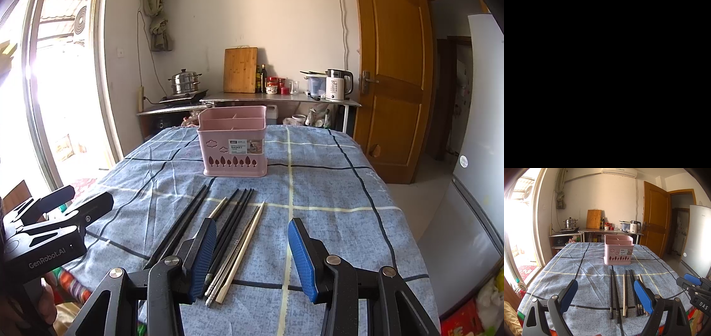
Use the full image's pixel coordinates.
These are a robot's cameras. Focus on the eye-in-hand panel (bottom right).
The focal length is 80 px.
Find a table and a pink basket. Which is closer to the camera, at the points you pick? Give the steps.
Table: at (555, 271), depth ~ 32.9 cm
Pink basket: at (618, 250), depth ~ 39.0 cm
Comparison: 32.9 < 39.0
Answer: table
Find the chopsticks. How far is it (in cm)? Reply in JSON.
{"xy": [626, 294], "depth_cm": 24.9}
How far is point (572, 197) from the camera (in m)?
1.322
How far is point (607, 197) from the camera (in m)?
1.397
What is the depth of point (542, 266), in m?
1.202
